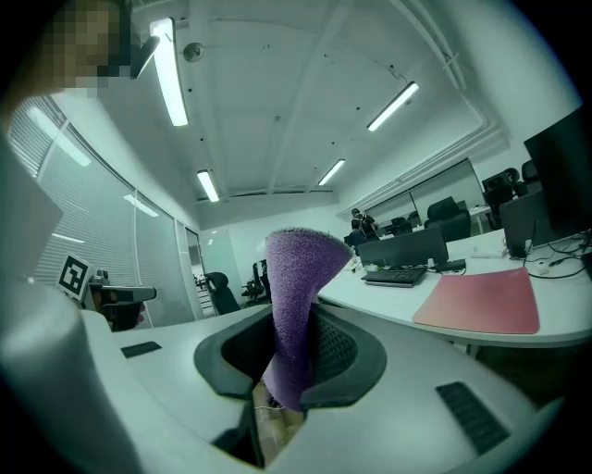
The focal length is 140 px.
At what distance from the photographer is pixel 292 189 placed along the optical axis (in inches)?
195.44

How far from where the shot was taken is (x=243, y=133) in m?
2.334

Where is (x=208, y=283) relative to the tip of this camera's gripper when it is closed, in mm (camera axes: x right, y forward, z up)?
(-650, 848, -326)

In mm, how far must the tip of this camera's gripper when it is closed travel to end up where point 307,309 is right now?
24

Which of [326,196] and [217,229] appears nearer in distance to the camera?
[217,229]

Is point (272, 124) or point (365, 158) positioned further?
point (365, 158)

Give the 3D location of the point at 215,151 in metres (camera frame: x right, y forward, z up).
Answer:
(-1.638, 2.448, 1.740)

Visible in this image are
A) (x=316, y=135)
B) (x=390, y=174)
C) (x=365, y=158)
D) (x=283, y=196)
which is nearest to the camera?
(x=316, y=135)

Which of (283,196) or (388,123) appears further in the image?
(283,196)

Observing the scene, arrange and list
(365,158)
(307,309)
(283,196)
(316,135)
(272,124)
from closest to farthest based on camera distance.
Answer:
(307,309)
(272,124)
(316,135)
(365,158)
(283,196)

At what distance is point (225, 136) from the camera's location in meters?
2.250

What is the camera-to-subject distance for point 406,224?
2449mm

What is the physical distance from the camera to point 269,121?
7.256 ft

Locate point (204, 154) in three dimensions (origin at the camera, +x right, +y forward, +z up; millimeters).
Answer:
(-1958, 2540, 1779)

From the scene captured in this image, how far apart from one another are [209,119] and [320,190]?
4438 mm

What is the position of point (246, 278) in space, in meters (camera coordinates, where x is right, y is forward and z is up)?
(-1.321, 3.726, -1.220)

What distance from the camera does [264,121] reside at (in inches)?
85.97

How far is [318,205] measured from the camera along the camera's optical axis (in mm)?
5167

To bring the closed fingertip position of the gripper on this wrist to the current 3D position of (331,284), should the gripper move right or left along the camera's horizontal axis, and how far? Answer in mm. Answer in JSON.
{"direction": "right", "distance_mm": 350}

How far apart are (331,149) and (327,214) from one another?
238.3cm

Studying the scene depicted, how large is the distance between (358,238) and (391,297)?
1761 mm

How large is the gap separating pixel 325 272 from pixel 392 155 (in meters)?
4.256

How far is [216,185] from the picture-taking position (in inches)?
140.73

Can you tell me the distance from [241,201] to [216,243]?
5.111 feet

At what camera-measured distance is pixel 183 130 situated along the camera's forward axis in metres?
1.817

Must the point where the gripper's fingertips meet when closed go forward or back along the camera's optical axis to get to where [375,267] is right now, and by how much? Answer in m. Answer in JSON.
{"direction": "forward", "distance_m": 0.946}

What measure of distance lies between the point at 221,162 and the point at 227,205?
154.0cm
